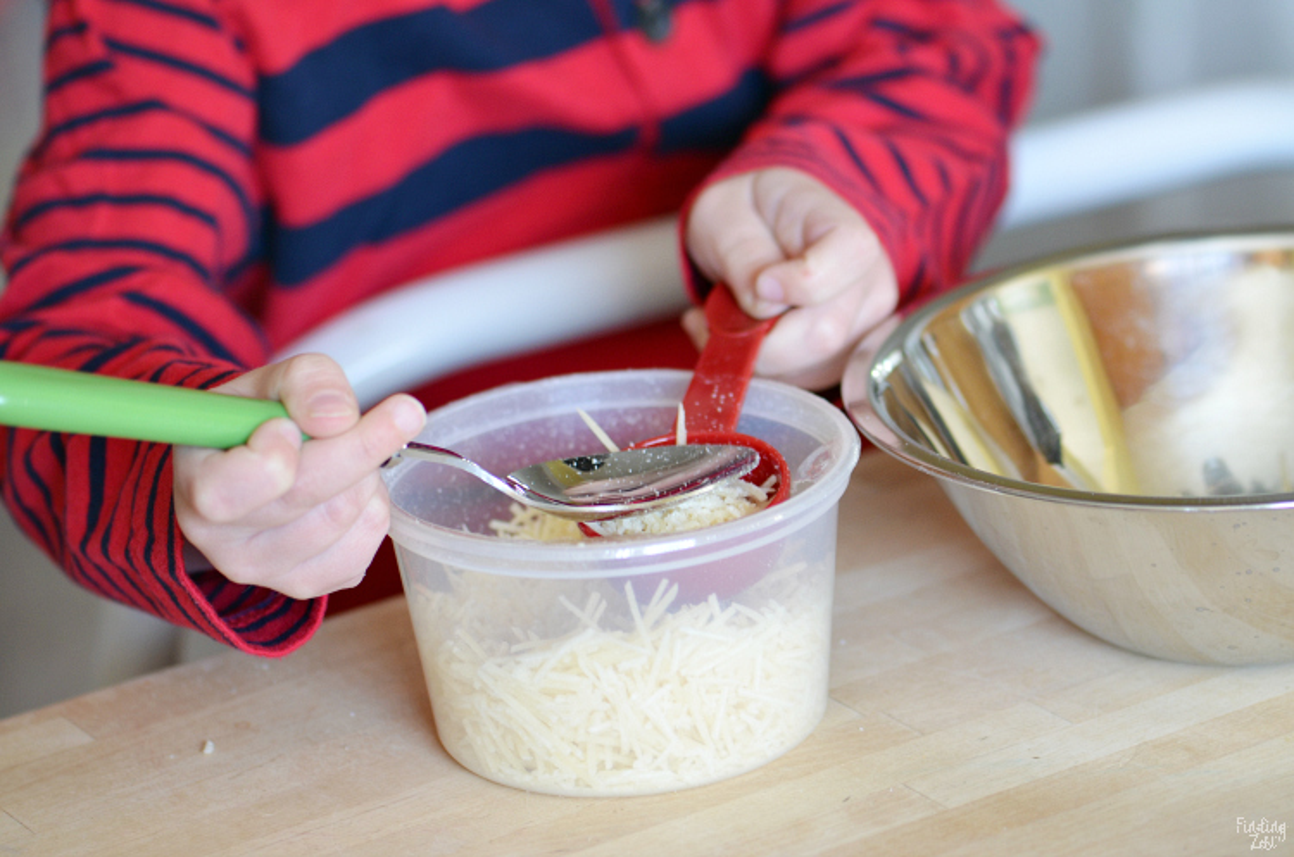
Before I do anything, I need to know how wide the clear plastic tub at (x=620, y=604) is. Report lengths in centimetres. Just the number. 10
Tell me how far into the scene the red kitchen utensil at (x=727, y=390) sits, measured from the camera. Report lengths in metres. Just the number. 0.52
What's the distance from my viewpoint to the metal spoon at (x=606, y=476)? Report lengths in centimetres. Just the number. 50
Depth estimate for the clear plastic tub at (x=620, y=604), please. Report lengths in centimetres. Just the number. 45
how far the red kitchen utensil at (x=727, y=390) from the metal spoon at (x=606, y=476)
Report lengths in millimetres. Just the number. 48
